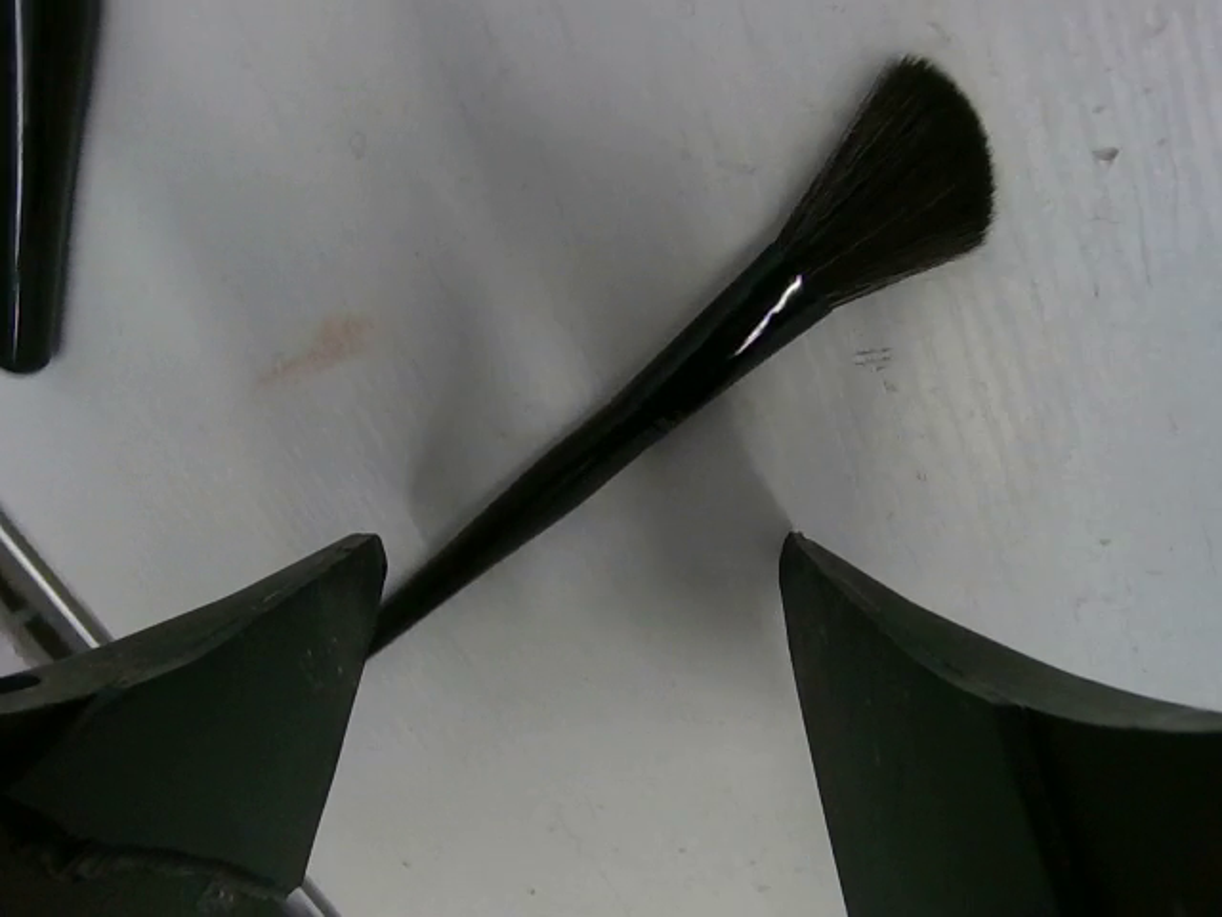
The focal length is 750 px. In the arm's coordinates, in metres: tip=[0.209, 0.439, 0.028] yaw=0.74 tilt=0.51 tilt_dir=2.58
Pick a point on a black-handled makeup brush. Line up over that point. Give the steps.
Black-handled makeup brush: pixel (898, 205)
Where the gripper would land: (587, 533)
Offset right in the picture ≈ 0.051 m
Offset up in the picture ≈ 0.067 m
Picture right, in the arm's axes = (cos(yaw), sin(yaw)) = (cos(0.74), sin(0.74)) = (0.738, 0.674)
Picture up, in the arm's axes = (-sin(yaw), cos(yaw)) = (-0.674, 0.738)
Move = offset right × picture right + offset up × picture up = 0.051 × (0.738, 0.674) + 0.067 × (-0.674, 0.738) = (-0.008, 0.084) m
New position = tip + move = (0.209, 0.439) + (-0.008, 0.084) = (0.201, 0.523) m
Length of the move = √((-0.008)² + 0.084²) = 0.084 m
Lined up to begin with (within 0.02 m)? 0.084 ≥ 0.02, so no
